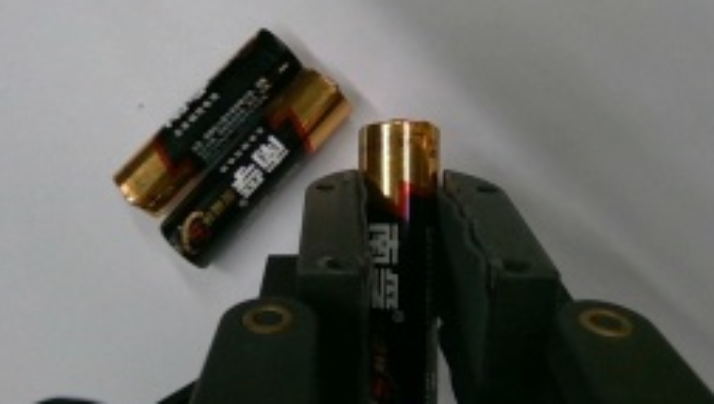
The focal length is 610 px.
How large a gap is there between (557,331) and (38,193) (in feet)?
0.433

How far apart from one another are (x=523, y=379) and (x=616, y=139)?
7.6 centimetres

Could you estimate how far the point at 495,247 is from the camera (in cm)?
7.8

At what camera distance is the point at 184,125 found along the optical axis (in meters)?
0.136

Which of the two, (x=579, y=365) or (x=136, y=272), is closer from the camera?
(x=579, y=365)

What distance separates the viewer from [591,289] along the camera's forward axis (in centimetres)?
12.6

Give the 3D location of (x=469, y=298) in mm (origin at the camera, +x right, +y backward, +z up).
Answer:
(15, -80, -12)

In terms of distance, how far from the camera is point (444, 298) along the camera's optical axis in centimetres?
9.3

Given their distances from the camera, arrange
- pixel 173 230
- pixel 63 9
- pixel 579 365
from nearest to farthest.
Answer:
pixel 579 365, pixel 173 230, pixel 63 9

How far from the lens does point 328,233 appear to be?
83 millimetres

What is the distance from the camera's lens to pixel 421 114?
0.139 m

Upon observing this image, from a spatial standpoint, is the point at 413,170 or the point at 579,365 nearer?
the point at 579,365

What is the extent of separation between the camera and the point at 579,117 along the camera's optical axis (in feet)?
0.438

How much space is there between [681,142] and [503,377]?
8.2cm

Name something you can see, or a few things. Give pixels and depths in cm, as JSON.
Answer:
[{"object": "single battery", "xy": [399, 247], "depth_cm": 9.5}]

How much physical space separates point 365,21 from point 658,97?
0.222 ft

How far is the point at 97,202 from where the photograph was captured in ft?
0.485

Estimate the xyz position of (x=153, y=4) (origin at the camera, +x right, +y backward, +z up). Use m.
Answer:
(-0.054, -0.157, 0.052)
